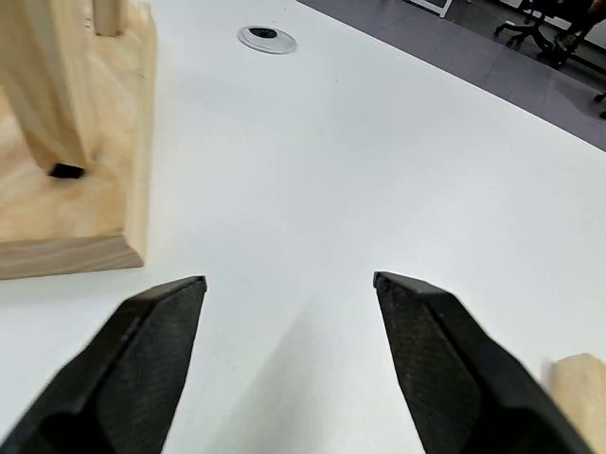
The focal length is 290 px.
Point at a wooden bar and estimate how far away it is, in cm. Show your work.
Pixel: (110, 13)
Endpoints: (93, 18), (126, 18)
Span in the image = 126 - 93 = 33 px
Real span: about 2.3 cm
Distance from the camera = focal length * real span / span in the image = 290 * 2.3 / 33 = 20.2 cm
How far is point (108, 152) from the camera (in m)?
0.14
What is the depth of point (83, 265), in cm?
12.8
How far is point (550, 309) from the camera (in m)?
0.17
